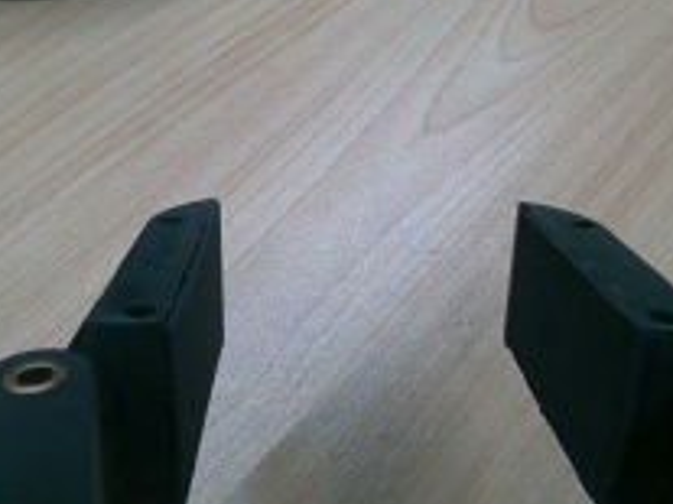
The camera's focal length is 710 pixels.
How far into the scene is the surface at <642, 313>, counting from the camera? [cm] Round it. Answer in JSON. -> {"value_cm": 7}
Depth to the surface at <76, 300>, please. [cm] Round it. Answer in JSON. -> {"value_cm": 14}
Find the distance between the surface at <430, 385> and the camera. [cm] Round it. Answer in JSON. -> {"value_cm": 13}
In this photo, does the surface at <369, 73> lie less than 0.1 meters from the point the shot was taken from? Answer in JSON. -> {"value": false}
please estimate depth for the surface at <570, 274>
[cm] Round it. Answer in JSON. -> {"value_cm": 8}
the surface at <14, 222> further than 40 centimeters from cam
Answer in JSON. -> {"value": false}
